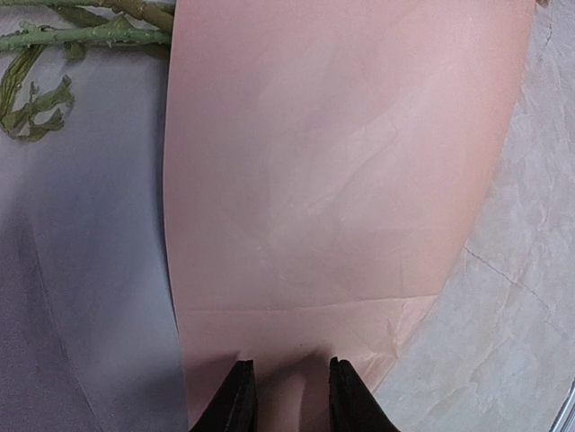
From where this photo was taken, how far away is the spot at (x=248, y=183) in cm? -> 9.7 cm
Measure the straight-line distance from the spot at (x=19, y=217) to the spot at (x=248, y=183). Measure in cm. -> 8.8 cm
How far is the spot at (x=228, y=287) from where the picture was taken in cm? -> 9.4 cm
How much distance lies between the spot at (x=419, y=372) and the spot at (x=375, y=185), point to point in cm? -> 7.0 cm
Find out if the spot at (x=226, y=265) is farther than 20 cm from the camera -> No
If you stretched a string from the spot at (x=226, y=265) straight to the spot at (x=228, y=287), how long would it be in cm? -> 0.7 cm
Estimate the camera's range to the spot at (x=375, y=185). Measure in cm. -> 10.3 cm
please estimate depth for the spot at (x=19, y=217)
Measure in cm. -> 8.8 cm
